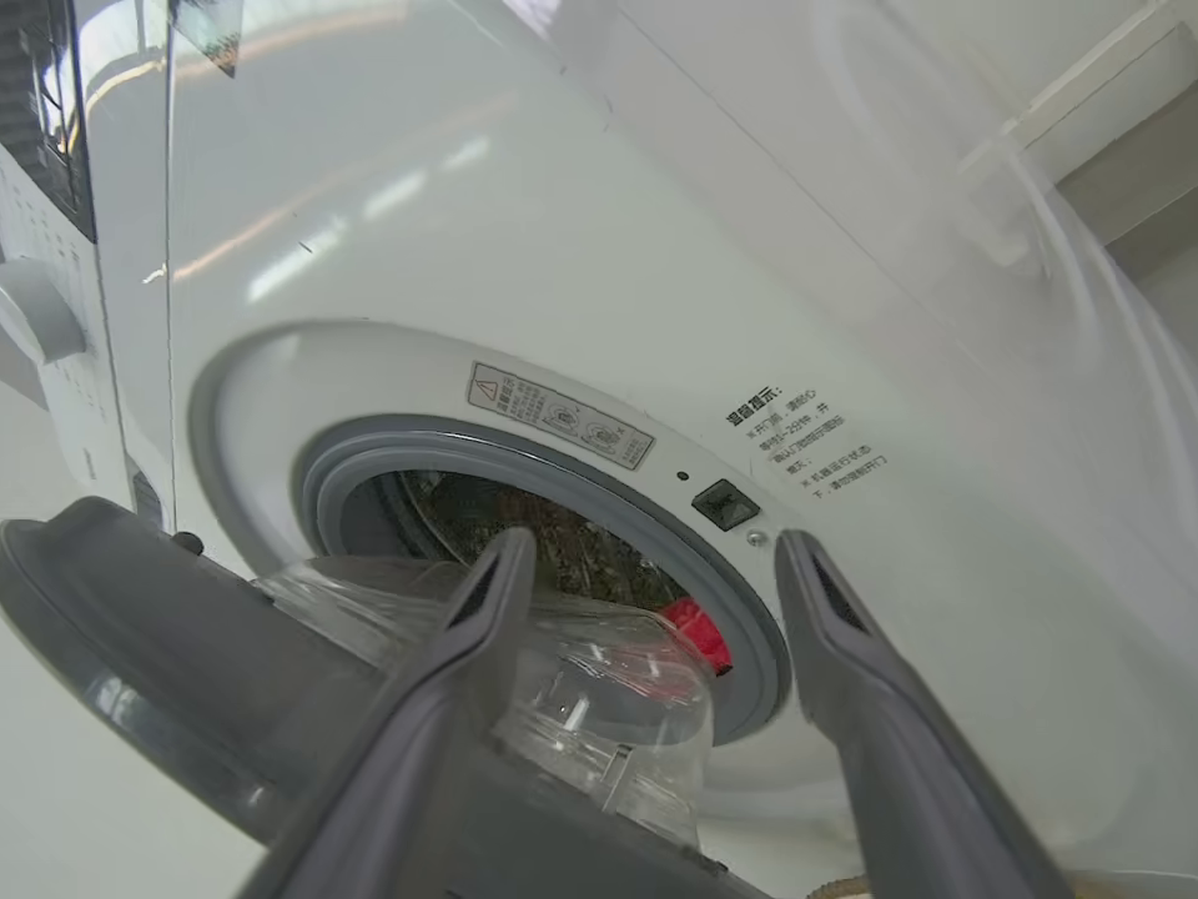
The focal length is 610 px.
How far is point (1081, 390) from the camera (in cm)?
27.1
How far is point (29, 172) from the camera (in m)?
0.249
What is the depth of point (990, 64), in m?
0.753
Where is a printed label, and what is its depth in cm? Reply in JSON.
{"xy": [517, 397], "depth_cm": 25.4}
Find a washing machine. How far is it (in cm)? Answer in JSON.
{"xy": [567, 266], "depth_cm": 17.9}
